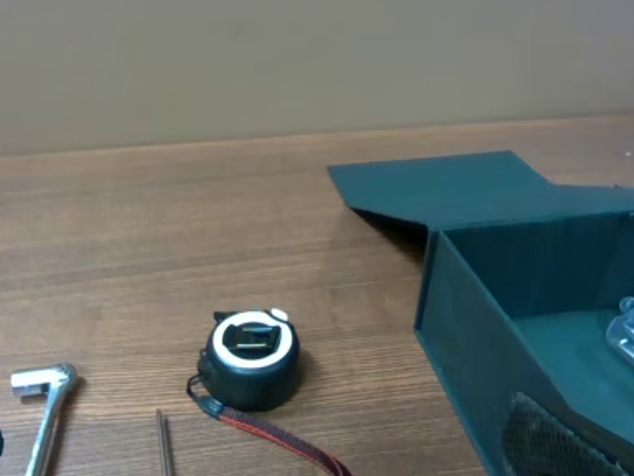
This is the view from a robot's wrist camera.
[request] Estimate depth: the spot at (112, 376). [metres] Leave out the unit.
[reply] 0.313
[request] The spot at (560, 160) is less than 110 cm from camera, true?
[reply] yes
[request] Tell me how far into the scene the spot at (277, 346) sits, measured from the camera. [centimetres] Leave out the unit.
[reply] 29.3
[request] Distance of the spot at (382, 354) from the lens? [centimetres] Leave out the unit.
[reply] 33.9
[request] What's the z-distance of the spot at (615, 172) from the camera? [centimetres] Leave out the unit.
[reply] 55.7
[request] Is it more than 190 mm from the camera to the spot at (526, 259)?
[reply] yes
